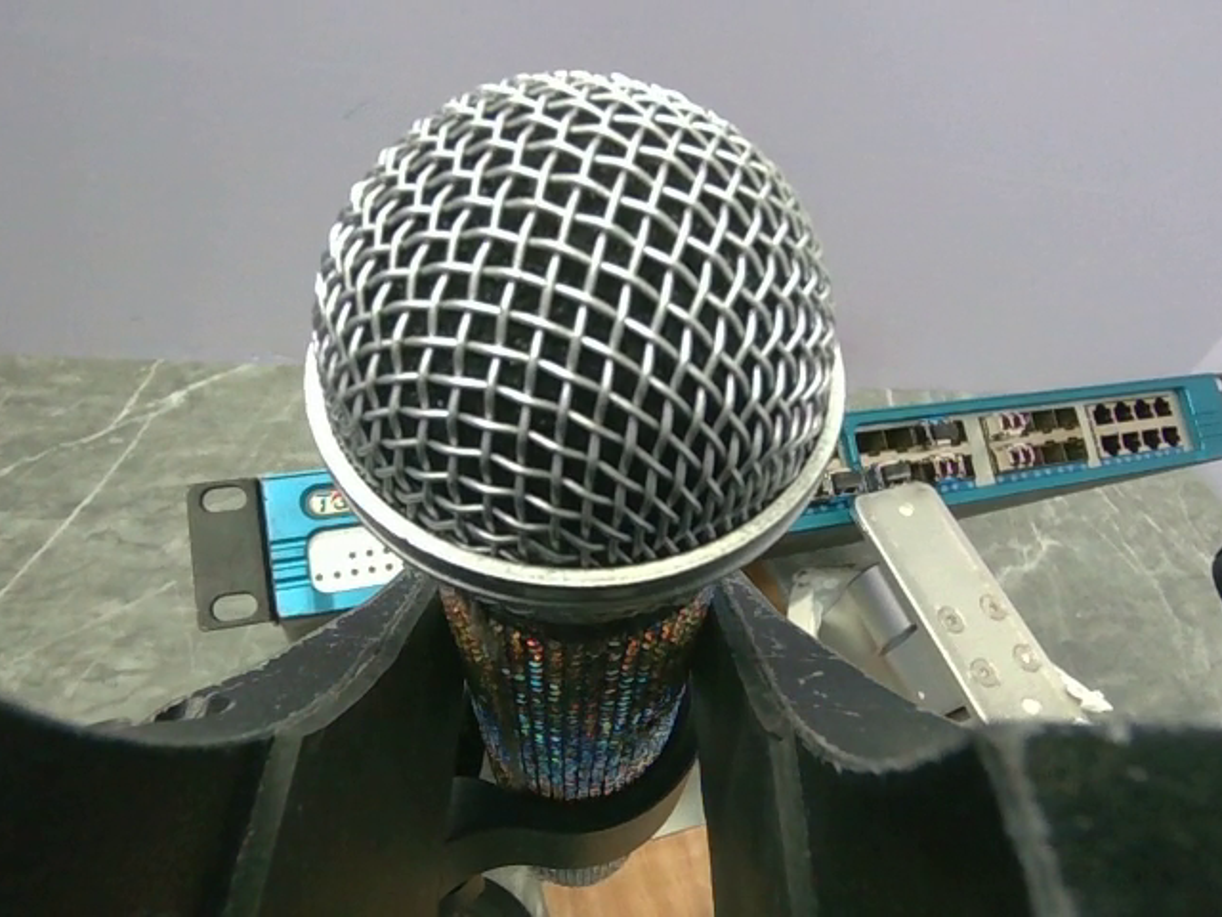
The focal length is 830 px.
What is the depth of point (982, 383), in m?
0.86
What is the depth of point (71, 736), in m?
0.03
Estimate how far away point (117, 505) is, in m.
0.55
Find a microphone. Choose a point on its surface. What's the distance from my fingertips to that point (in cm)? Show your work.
Where the fingertips would meet: pixel (588, 560), depth ≈ 14.9 cm
Microphone: pixel (575, 367), depth ≈ 7.2 cm
Forward = object depth - fingertip depth = 7.2 - 14.9 = -7.7 cm
Right of the fingertips ≈ 0.2 cm
Down from the fingertips ≈ -2.6 cm
Straight-line distance = √(forward² + right² + down²) = √((-7.7)² + 0.2² + (-2.6)²) = 8.1 cm
